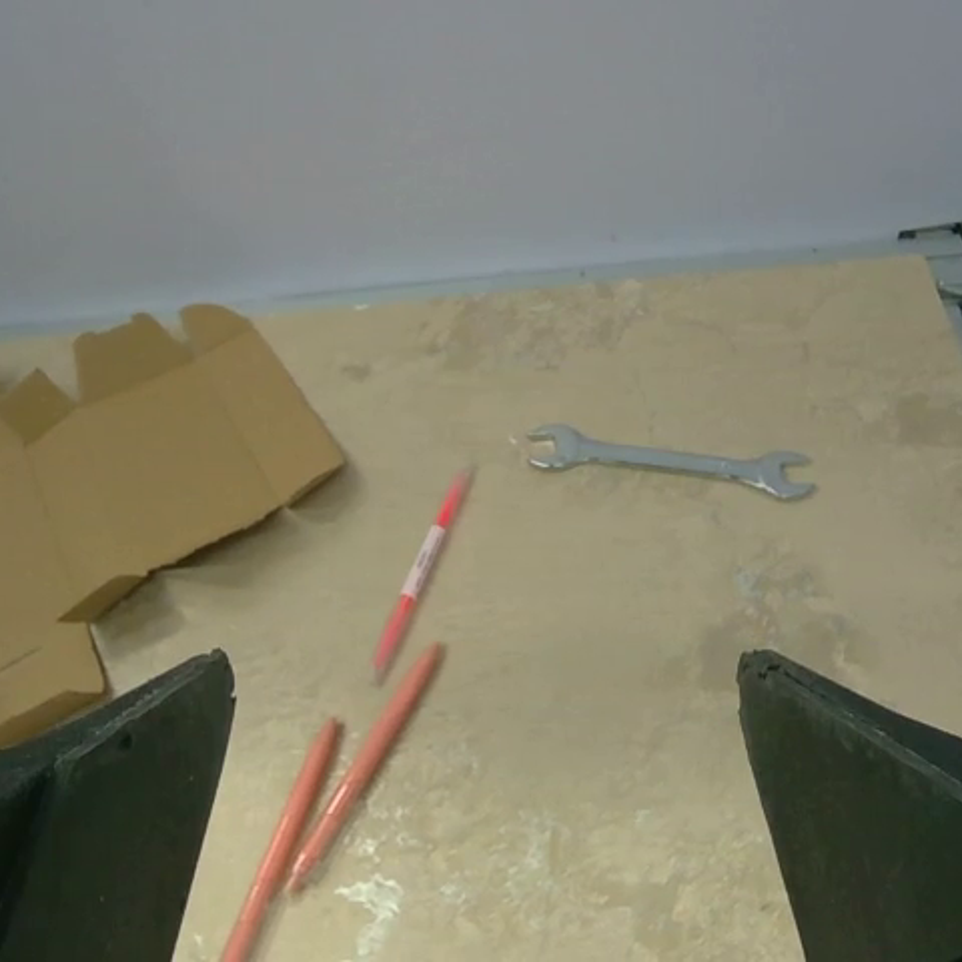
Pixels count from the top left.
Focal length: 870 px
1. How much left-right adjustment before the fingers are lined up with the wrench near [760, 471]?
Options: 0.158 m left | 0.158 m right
0.158 m right
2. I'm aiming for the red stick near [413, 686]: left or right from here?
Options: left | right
left
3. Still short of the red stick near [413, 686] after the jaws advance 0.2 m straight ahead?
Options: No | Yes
No
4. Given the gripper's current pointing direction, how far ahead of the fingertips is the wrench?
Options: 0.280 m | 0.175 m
0.280 m
